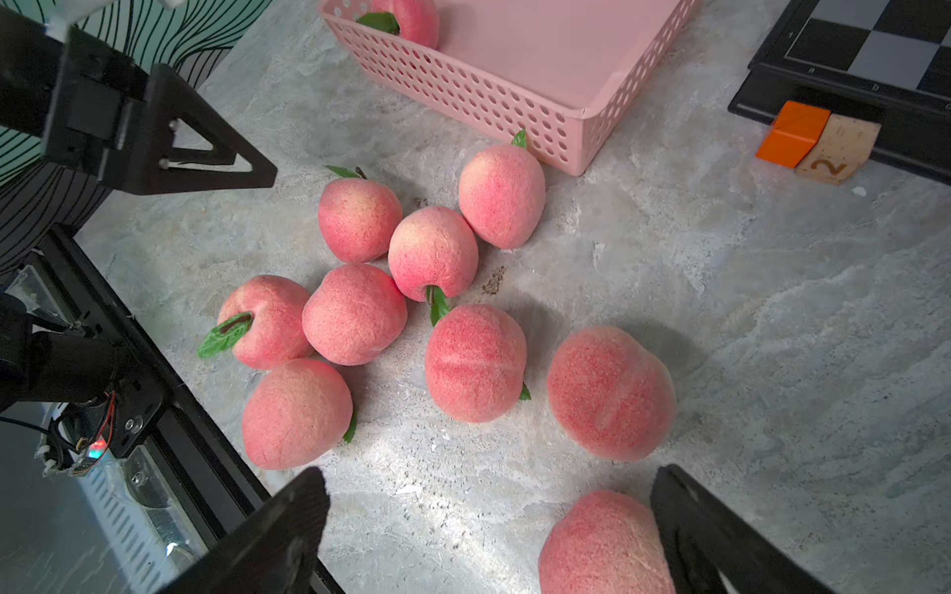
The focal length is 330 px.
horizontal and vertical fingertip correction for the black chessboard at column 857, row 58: 269 mm right, then 123 mm up
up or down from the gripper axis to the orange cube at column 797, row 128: up
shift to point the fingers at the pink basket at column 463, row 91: 20 mm left, then 107 mm up
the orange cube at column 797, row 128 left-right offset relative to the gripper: 232 mm right
